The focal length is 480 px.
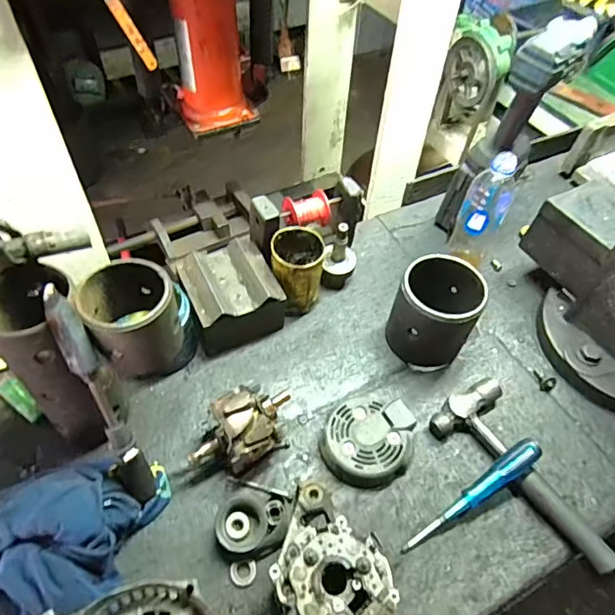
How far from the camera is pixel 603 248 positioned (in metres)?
0.641

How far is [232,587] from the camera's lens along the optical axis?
1.660 ft

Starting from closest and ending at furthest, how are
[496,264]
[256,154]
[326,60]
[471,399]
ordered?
1. [471,399]
2. [496,264]
3. [326,60]
4. [256,154]

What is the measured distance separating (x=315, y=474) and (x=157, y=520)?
19.2 centimetres

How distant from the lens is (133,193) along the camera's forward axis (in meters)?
2.557

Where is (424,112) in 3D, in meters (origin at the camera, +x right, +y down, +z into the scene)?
(0.219, -0.365, 0.927)

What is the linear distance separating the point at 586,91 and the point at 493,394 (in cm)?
110.5

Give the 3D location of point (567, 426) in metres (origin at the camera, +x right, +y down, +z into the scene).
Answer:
(0.343, 0.159, 0.636)

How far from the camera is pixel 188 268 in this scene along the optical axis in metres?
0.661

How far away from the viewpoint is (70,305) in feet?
1.374

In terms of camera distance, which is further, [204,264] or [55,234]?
[204,264]

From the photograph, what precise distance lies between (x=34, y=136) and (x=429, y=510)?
2.212 ft

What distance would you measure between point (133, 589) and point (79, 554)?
0.117 meters

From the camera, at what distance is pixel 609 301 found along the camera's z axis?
64.1 centimetres

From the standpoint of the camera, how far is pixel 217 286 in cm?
65.1

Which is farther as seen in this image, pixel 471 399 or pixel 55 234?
pixel 471 399

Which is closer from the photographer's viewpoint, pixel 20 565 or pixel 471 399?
pixel 20 565

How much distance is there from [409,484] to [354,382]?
15.2cm

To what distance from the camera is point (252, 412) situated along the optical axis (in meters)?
0.536

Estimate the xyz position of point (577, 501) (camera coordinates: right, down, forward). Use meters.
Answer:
(0.324, 0.234, 0.574)

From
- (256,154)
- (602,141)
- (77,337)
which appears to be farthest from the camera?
(256,154)

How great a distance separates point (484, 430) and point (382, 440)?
0.133 meters

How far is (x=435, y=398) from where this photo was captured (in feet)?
2.169
